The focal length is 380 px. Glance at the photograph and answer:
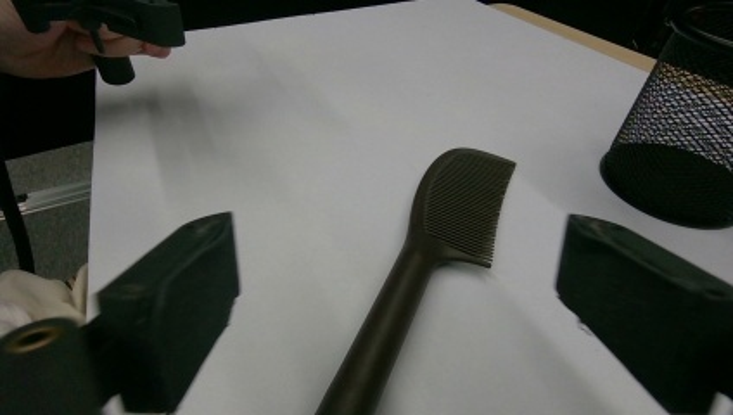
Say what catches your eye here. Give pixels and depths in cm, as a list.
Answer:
- handle [381, 338]: 15.2 cm

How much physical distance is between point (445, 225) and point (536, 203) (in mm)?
69

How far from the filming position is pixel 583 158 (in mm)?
272

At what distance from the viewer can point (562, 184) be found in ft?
0.82

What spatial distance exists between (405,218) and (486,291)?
0.06m

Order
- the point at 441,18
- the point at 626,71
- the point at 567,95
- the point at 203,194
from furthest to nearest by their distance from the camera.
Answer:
the point at 441,18
the point at 626,71
the point at 567,95
the point at 203,194

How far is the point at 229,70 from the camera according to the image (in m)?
0.38

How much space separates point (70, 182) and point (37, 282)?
3.990 feet

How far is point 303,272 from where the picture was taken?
19.7cm

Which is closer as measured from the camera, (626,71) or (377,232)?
(377,232)

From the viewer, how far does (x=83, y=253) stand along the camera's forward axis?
1.03 meters

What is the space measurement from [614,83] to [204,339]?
0.42 meters

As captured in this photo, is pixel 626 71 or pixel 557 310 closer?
pixel 557 310

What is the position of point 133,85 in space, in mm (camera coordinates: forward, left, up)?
(352, 219, 115)

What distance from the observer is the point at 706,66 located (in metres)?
0.19

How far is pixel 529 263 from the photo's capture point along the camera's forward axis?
0.20 meters

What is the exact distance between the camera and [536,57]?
1.320 ft

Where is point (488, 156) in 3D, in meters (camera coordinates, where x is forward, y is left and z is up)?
(0.268, -0.087, 0.036)
